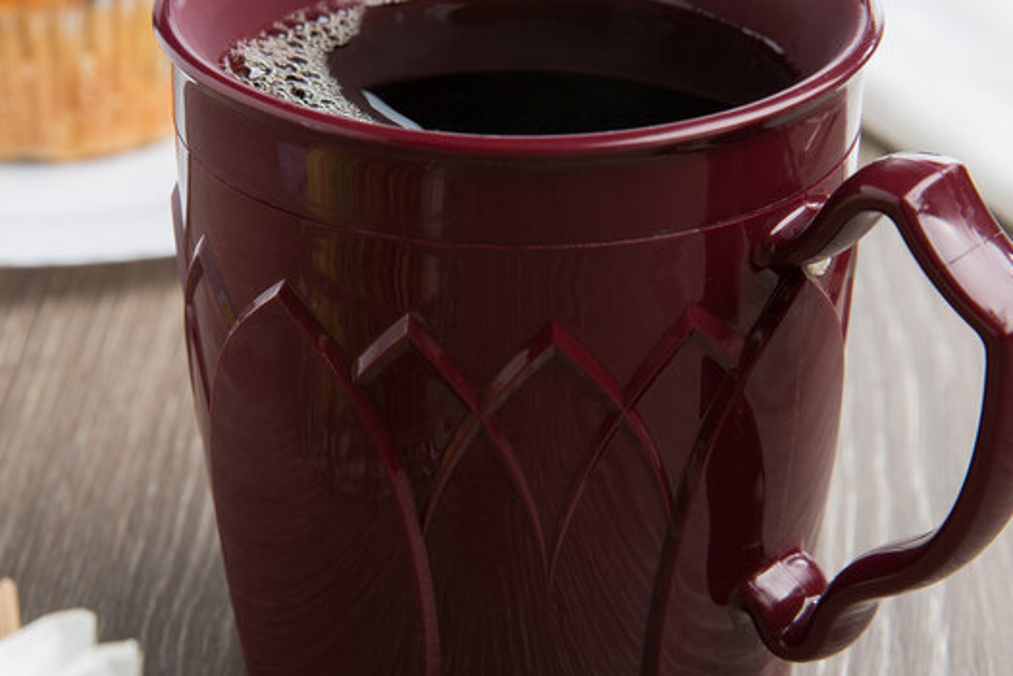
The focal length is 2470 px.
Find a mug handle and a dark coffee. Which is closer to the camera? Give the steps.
Mug handle: at (1006, 401), depth ≈ 28.0 cm
Dark coffee: at (511, 60), depth ≈ 33.6 cm
Compare the depths: 28.0 < 33.6
Answer: mug handle
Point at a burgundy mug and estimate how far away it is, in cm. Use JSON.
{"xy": [557, 345], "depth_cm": 28.9}
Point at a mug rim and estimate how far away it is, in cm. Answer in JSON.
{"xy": [517, 141], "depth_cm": 27.7}
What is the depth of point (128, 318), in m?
0.427
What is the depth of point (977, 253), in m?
0.281
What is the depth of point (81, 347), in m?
0.419
